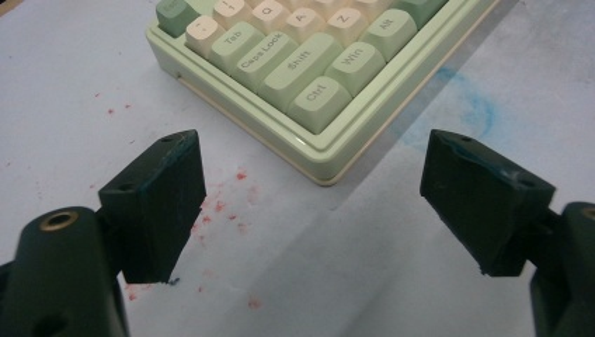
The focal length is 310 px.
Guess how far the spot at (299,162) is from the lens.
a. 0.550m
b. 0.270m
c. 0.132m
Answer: c
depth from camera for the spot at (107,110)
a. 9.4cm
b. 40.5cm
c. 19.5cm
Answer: c
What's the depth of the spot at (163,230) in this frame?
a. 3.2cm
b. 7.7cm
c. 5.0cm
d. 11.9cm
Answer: b
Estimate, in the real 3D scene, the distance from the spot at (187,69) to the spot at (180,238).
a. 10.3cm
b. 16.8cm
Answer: a
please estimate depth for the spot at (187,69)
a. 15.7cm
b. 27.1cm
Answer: a
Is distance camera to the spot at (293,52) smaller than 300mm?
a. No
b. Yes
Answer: b
